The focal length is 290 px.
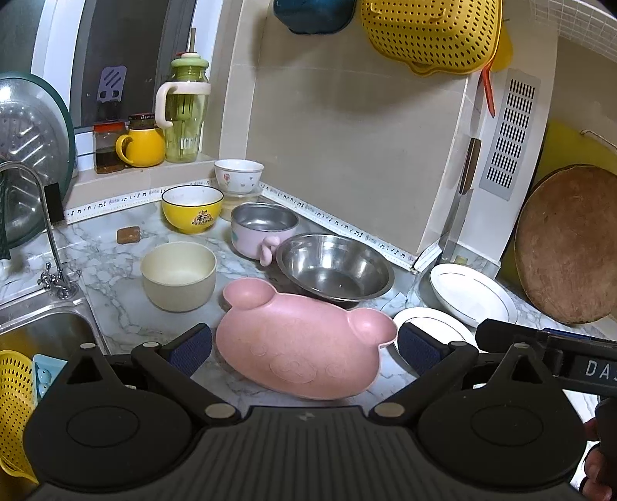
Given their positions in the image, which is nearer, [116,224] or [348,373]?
[348,373]

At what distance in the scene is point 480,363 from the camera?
3.20 inches

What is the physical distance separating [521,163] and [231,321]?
0.650 m

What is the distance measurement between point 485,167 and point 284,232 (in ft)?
1.561

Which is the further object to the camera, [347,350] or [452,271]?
[452,271]

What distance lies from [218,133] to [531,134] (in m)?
0.723

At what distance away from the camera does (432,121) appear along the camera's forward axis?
1.262 ft

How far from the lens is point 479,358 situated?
3.31 inches

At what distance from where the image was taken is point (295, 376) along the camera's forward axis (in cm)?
31.7

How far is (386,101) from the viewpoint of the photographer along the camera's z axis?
0.424 metres

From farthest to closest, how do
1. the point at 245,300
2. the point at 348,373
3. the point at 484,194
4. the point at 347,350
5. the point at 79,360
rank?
the point at 484,194 > the point at 245,300 > the point at 347,350 > the point at 348,373 > the point at 79,360

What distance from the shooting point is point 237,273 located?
1.576 ft

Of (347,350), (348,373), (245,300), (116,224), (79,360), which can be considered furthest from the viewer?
(116,224)

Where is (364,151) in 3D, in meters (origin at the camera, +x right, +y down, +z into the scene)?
(0.105, -0.187, 0.484)

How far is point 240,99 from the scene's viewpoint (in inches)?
23.84

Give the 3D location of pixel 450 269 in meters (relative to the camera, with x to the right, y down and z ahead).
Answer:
(0.309, 0.026, 0.565)

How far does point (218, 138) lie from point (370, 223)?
16.25 inches

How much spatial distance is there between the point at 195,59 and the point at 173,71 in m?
0.057

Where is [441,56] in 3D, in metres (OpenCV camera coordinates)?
(0.192, -0.283, 0.302)

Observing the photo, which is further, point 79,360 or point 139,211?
point 139,211

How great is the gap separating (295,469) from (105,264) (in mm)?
523

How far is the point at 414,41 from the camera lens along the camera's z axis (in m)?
0.297

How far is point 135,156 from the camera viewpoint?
1.646 ft
